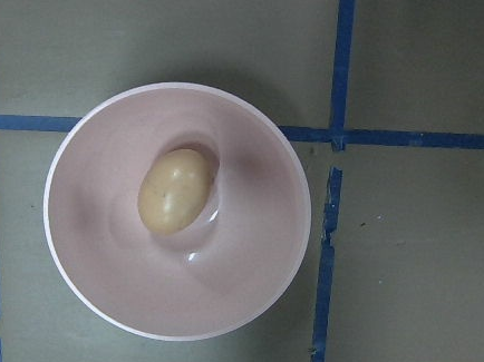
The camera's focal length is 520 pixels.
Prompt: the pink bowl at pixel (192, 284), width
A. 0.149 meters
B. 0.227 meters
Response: A. 0.149 meters

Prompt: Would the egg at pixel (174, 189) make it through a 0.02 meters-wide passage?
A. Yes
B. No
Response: B. No

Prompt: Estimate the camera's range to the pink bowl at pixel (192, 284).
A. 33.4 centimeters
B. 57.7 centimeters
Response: A. 33.4 centimeters

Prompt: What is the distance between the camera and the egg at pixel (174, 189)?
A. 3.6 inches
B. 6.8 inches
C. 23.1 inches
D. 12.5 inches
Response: D. 12.5 inches

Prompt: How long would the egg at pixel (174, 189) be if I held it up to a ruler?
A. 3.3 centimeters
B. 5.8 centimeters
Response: B. 5.8 centimeters

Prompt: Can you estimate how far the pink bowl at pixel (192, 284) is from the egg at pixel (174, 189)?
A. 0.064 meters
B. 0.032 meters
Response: A. 0.064 meters

